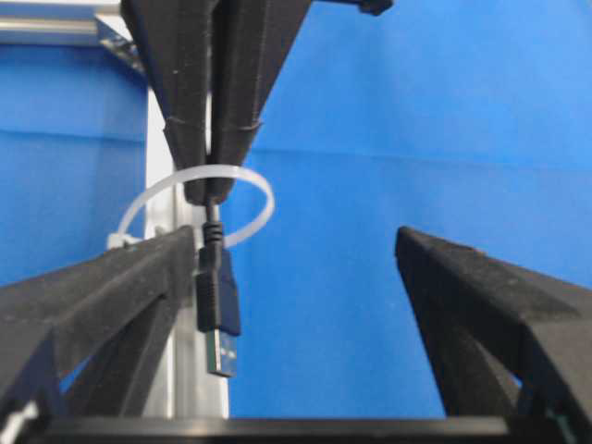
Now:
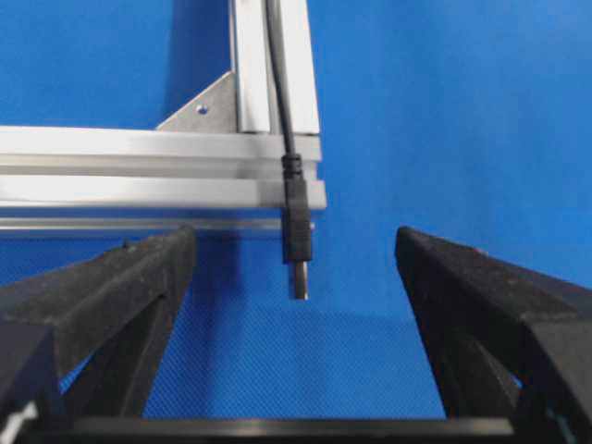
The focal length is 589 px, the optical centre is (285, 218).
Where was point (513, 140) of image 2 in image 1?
out of view
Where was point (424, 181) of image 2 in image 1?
out of view
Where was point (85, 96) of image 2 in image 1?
out of view
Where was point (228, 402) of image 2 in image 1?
out of view
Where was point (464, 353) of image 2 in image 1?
on the gripper
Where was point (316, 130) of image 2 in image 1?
out of view
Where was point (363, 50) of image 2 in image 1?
out of view
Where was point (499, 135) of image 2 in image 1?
out of view
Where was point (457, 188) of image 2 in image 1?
out of view
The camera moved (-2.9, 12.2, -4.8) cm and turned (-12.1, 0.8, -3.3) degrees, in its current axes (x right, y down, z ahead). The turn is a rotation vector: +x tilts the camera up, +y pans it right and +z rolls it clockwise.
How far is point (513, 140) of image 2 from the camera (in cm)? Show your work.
In image 1: out of view, so can't triangulate
Depth ≈ 27.3 cm
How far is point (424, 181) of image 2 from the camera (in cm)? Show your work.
In image 1: out of view, so can't triangulate
Depth ≈ 25.4 cm
